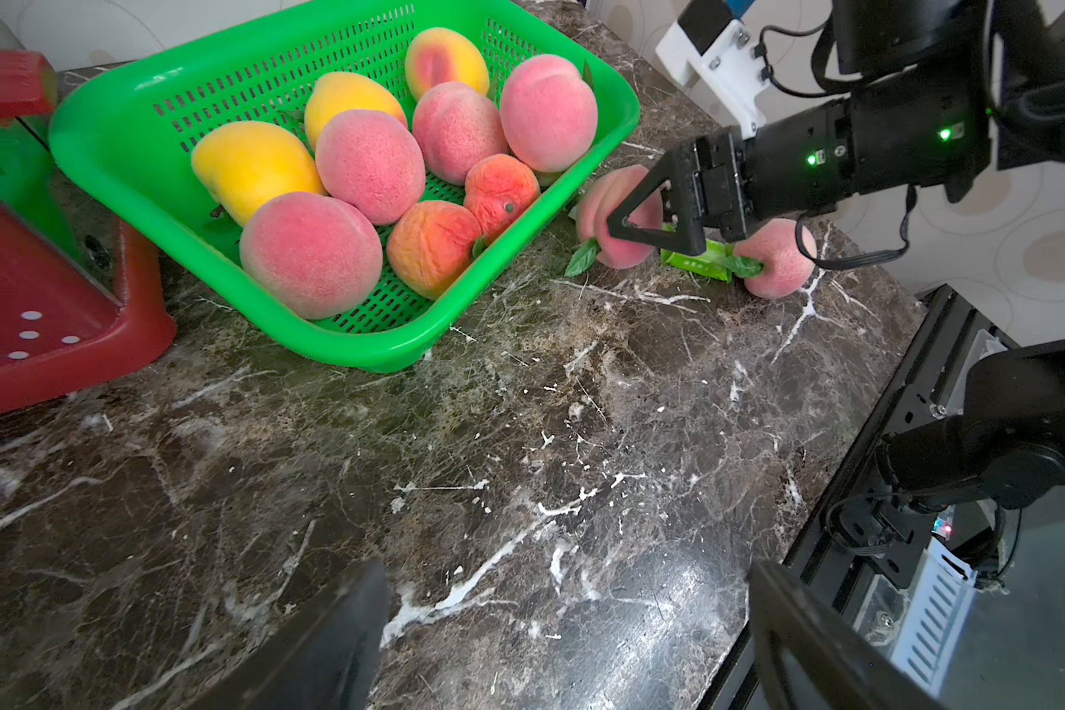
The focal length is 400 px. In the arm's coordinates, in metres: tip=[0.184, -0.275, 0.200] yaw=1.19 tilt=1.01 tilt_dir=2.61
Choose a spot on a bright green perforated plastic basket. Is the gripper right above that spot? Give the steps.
Bright green perforated plastic basket: at (381, 355)
Where the gripper would land: (495, 590)
Error right in the image ≈ -0.077 m
Error up in the image ≈ 0.101 m
Image right, in the arm's axes = (cos(yaw), sin(yaw)) = (cos(1.19), sin(1.19)) = (0.372, 0.928)
Image up, in the arm's axes = (-sin(yaw), cos(yaw)) = (-0.928, 0.372)
Move = error right × image right + error up × image up = -0.077 × (0.372, 0.928) + 0.101 × (-0.928, 0.372) = (-0.122, -0.034) m
Goal = tip + move = (0.184, -0.275) + (-0.122, -0.034) = (0.062, -0.309) m
Distance to move = √((-0.122)² + (-0.034)²) = 0.127 m
Lined up (within 0.02 m)? 0.127 ≥ 0.02, so no
